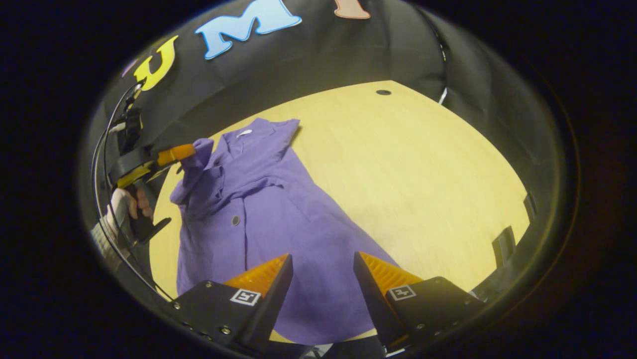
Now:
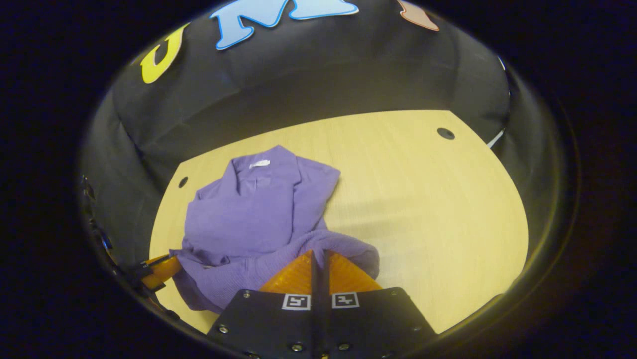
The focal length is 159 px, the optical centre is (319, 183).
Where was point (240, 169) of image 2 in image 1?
[230, 140]
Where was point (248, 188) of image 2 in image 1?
[236, 149]
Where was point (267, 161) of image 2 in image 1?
[250, 130]
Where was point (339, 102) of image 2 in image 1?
[299, 87]
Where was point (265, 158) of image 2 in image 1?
[248, 129]
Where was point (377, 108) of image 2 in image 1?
[330, 87]
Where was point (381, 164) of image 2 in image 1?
[332, 116]
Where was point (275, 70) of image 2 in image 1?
[250, 69]
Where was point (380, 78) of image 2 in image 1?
[327, 64]
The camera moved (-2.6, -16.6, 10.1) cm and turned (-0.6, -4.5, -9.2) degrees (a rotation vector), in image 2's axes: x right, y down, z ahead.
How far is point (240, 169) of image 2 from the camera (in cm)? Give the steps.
Same point in image 1: (230, 140)
Lens distortion: too large to triangulate
Estimated depth: about 37.9 cm
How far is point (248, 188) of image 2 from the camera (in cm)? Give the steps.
Same point in image 1: (236, 149)
Lens distortion: too large to triangulate
Estimated depth: about 34.2 cm
